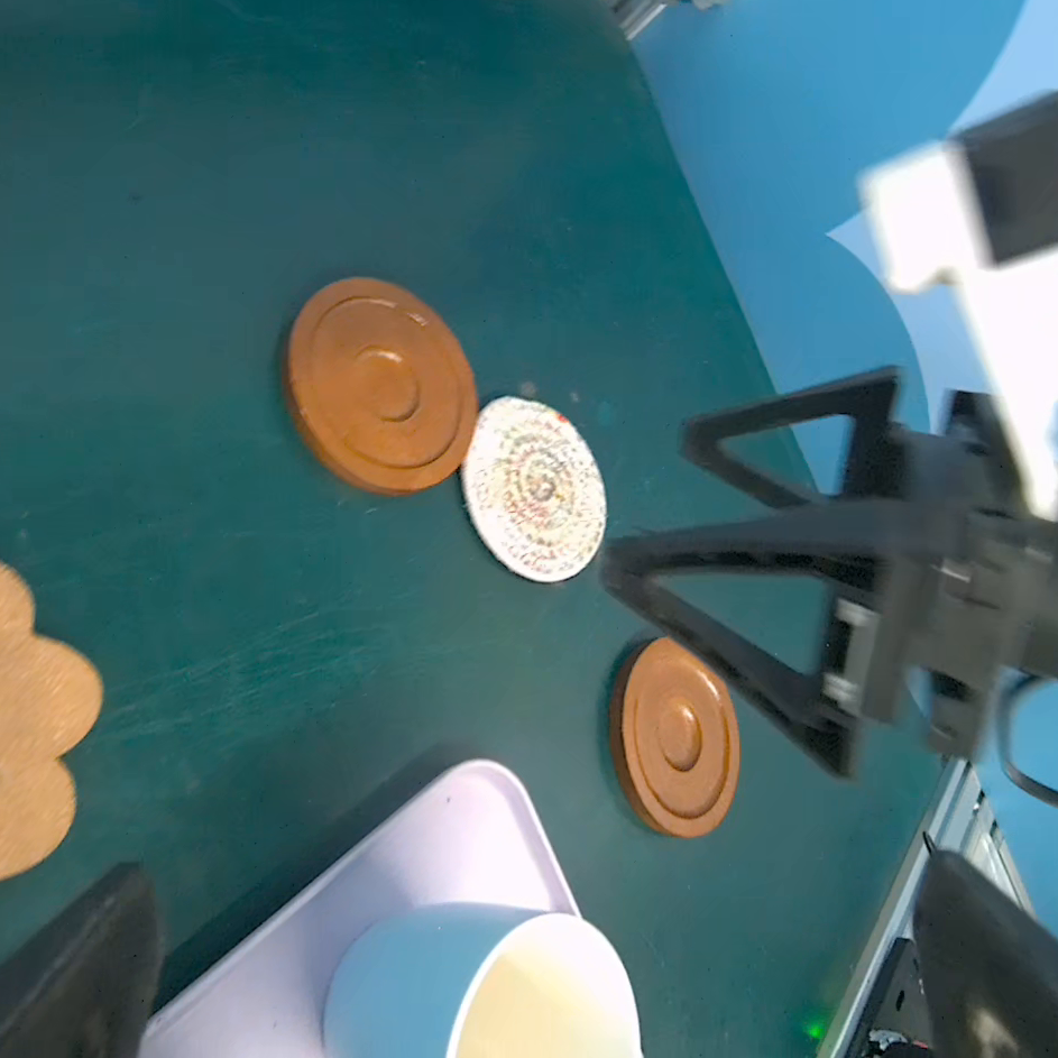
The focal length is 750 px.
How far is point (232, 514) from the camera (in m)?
0.322
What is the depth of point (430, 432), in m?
0.393
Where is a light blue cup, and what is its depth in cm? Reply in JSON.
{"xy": [465, 981], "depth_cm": 23.7}
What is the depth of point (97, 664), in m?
0.276
